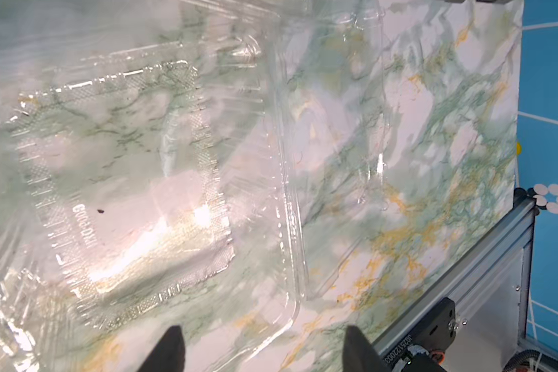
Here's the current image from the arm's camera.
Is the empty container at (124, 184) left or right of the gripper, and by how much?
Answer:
Left: 2.9 inches.
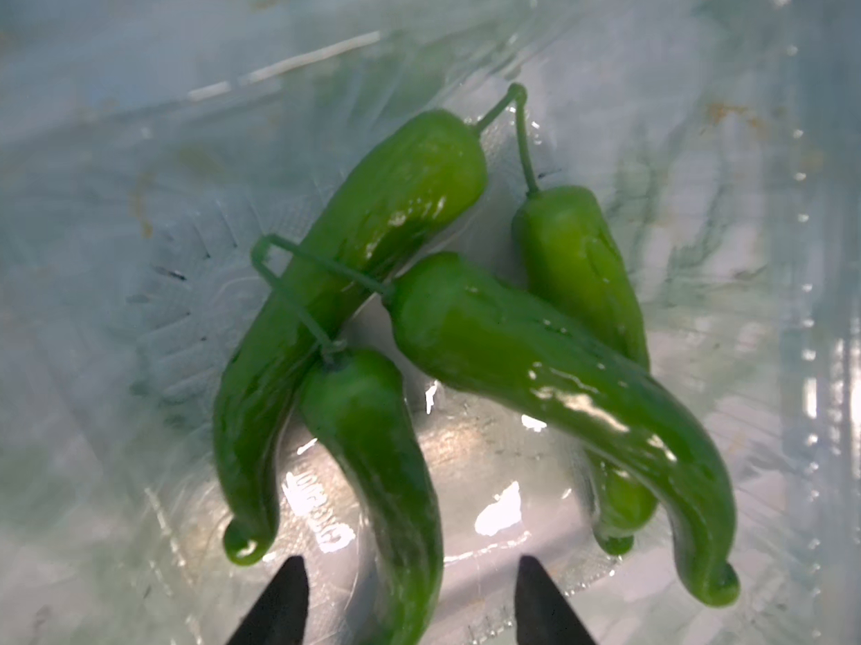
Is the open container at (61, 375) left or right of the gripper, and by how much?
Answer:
Left: 2.8 inches.
